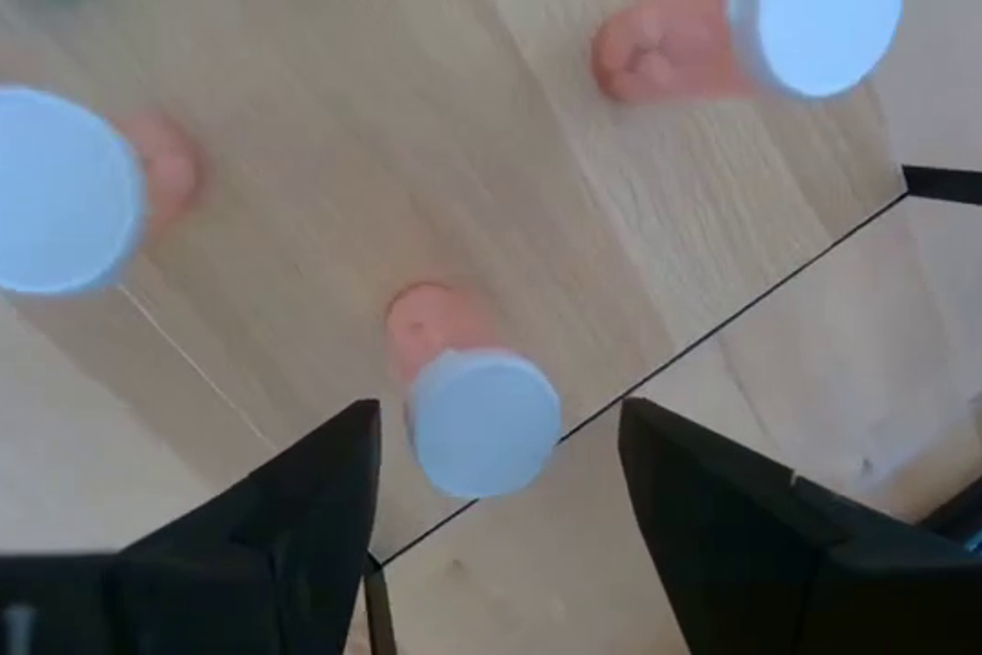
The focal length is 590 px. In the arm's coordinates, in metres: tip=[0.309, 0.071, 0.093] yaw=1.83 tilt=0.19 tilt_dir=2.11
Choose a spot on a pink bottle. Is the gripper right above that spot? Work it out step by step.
Pink bottle: at (826, 42)
Going straight down, the gripper lands at: (425, 292)
Offset right in the image ≈ 0.052 m
Offset up in the image ≈ 0.066 m
Image right, in the arm's axes = (cos(yaw), sin(yaw)) = (cos(1.83), sin(1.83)) = (-0.256, 0.967)
Image up, in the arm's axes = (-sin(yaw), cos(yaw)) = (-0.967, -0.256)
Move = offset right × image right + offset up × image up = 0.052 × (-0.256, 0.967) + 0.066 × (-0.967, -0.256) = (-0.077, 0.033) m
New position = tip + move = (0.309, 0.071) + (-0.077, 0.033) = (0.232, 0.104) m
Length of the move = √((-0.077)² + 0.033²) = 0.084 m
Lined up (within 0.02 m)? 0.084 ≥ 0.02, so no
